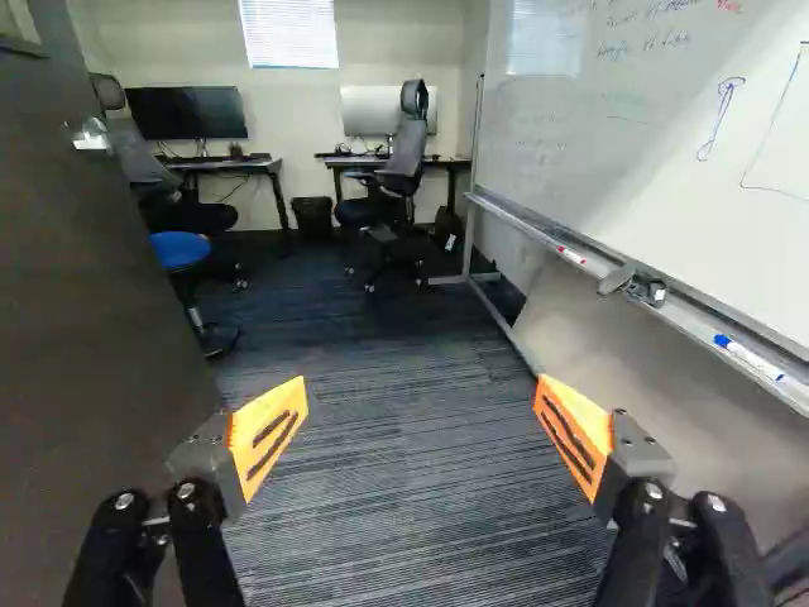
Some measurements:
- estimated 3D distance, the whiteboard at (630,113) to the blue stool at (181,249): 1.6 m
